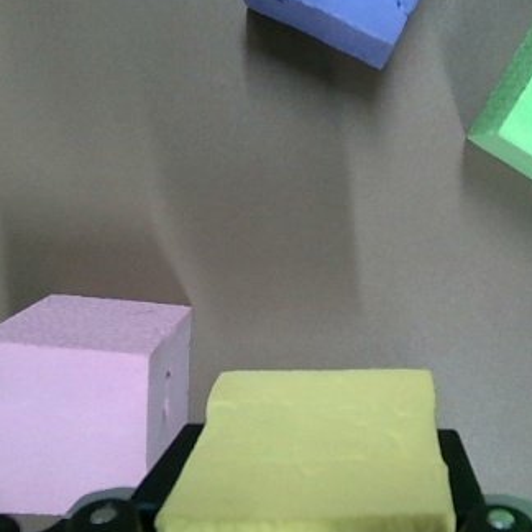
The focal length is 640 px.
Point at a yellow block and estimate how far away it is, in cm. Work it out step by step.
Pixel: (306, 514)
Edges: (168, 497), (450, 497)
Apparent span = 450 - 168 = 282 px
True span: about 5.6 cm
Distance from the camera = focal length * true span / apparent span = 640 * 5.6 / 282 = 12.7 cm
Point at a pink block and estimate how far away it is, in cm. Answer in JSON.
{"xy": [79, 378], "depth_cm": 21.2}
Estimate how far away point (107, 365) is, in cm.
21.2
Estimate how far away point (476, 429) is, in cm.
28.2
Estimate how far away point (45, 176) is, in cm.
26.0
